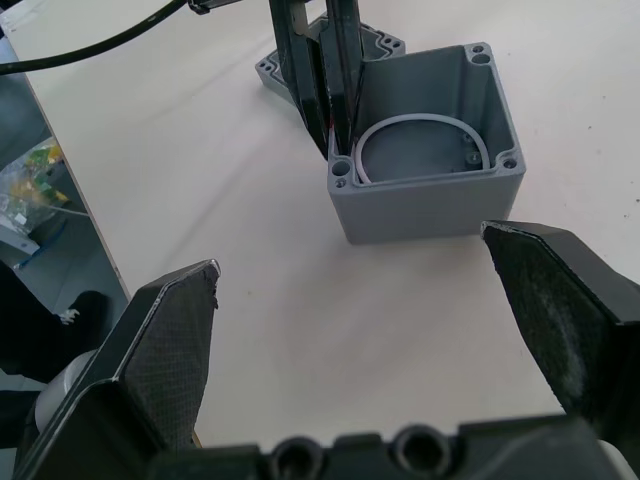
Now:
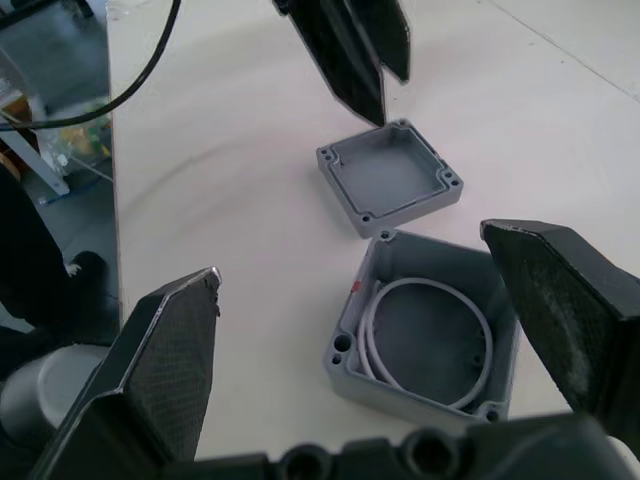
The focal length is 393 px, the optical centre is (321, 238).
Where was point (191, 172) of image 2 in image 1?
[145, 128]
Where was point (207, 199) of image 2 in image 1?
[169, 144]
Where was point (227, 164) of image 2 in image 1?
[177, 109]
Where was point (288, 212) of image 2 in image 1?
[251, 127]
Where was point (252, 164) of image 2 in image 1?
[201, 101]
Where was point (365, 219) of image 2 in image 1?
hidden
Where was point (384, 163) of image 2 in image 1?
hidden
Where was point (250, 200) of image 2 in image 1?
[211, 130]
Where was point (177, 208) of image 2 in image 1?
[144, 162]
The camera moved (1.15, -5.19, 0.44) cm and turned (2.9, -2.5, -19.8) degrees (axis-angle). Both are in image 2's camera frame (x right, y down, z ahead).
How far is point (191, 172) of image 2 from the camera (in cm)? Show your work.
Match in image 1: (145, 128)
Lens distortion: small
Without the rotation = (145, 128) rotated by (-2.9, 2.5, 19.8) degrees = (210, 102)
Shift in y = 102 - 172 = -70 px
Pixels from centre = 102 - 238 = -136 px
Depth = (focal length · move down - pixels from centre · move ahead) / shift = (393 · (-5.19) - (-136) · 0.44) / (-70) = (-2039.67 - (-59.84)) / (-70) = -1979.83 / (-70) = 28.3 cm
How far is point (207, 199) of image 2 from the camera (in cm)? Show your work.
Match in image 1: (169, 144)
Lens distortion: small
Without the rotation = (169, 144) rotated by (-2.9, 2.5, 19.8) degrees = (226, 124)
Shift in y = 124 - 199 = -75 px
Pixels from centre = 124 - 238 = -114 px
Depth = (focal length · move down - pixels from centre · move ahead) / shift = (393 · (-5.19) - (-114) · 0.44) / (-75) = (-2039.67 - (-50.16)) / (-75) = -1989.51 / (-75) = 26.5 cm
